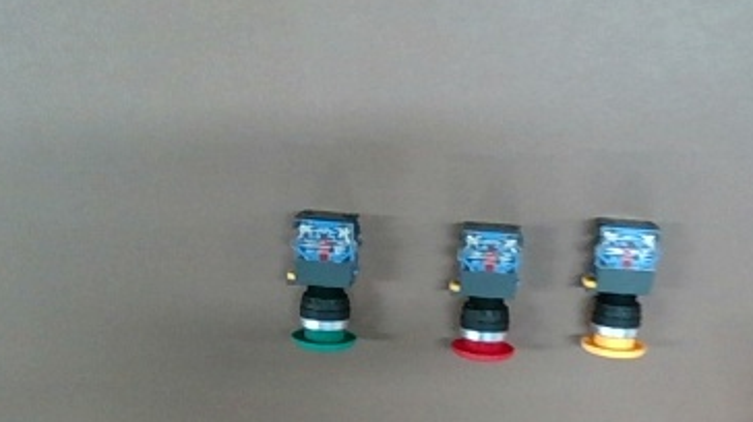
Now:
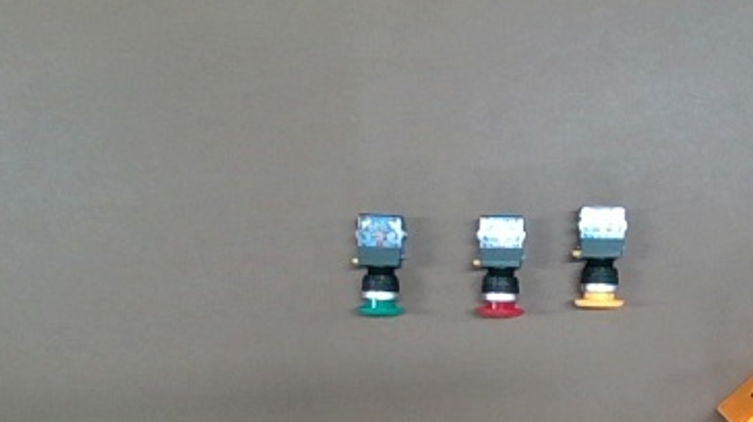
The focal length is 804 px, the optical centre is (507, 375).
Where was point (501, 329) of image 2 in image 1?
[483, 370]
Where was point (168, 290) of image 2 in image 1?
[40, 293]
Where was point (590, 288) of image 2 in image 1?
[604, 332]
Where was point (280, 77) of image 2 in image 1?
[182, 7]
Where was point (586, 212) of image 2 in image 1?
[606, 235]
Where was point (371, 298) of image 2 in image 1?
[312, 328]
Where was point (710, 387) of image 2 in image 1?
out of view
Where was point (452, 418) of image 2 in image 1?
out of view
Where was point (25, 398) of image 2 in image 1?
out of view
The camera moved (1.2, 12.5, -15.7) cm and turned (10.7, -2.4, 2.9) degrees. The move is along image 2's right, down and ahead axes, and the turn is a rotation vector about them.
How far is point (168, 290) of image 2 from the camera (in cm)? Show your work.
Same point in image 1: (40, 293)
Lens distortion: small
With the camera's turn undone = (40, 293) rotated by (-10.7, 2.4, -2.9) degrees = (84, 466)
Parallax in y = 466 − 290 = 176 px
Pixels from centre = 466 − 375 = 91 px
Depth = (focal length × move down − pixels from centre × move ahead) / parallax = (804 × 12.5 − 91 × (-15.7)) / 176 = (10050 − (-1428.7)) / 176 = 11478.7 / 176 = 65.2 cm
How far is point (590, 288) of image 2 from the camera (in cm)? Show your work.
Same point in image 1: (604, 332)
Lens distortion: small
With the camera's turn undone = (604, 332) rotated by (-10.7, 2.4, -2.9) degrees = (641, 477)
Parallax in y = 477 − 288 = 189 px
Pixels from centre = 477 − 375 = 102 px
Depth = (focal length × move down − pixels from centre × move ahead) / parallax = (804 × 12.5 − 102 × (-15.7)) / 189 = (10050 − (-1601.4)) / 189 = 11651.4 / 189 = 61.6 cm
